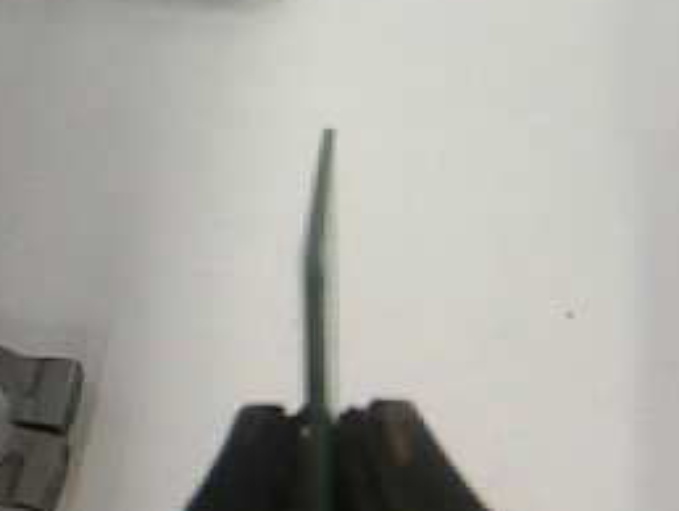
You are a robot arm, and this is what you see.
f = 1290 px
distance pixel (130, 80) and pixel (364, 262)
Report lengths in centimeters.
9.3 cm
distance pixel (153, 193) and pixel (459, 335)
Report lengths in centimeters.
9.8 cm
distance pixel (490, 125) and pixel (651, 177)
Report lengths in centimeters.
5.0 cm
